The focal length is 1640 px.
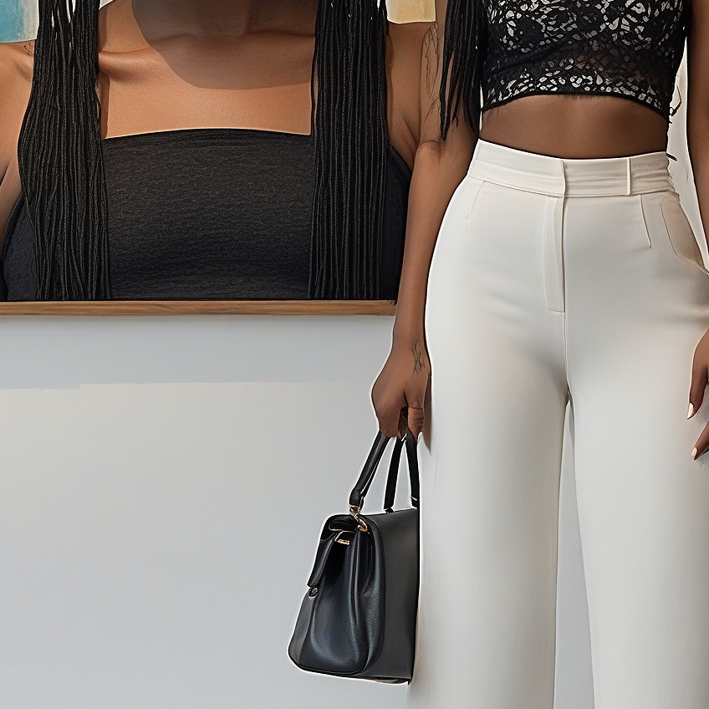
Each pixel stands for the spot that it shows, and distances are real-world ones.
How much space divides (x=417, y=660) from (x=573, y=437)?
1.34 ft

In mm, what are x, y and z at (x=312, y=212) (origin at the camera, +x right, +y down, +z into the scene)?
(-88, -299, 3471)

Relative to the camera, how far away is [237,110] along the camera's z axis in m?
3.46

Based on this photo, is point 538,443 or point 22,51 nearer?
point 538,443

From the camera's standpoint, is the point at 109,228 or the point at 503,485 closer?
the point at 503,485

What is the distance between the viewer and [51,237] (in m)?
3.52

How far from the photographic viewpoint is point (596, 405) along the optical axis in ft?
7.93

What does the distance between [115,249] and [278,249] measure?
13.4 inches

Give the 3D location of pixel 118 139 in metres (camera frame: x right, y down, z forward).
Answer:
(-0.49, -0.45, 3.48)

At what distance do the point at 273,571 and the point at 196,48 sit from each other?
1.13 meters

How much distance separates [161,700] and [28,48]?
1414mm

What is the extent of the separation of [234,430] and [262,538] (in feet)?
0.79

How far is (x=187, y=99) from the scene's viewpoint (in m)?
3.46

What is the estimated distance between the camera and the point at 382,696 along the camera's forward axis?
3.62 metres

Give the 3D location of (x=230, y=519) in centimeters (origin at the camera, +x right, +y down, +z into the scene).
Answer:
(-26, 35, 361)

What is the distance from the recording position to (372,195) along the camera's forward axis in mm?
3461

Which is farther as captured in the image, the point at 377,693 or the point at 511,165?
the point at 377,693

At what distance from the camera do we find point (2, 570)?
366cm

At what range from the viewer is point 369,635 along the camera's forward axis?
2.47 metres

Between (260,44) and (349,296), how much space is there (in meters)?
0.56

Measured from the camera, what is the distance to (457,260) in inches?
96.0
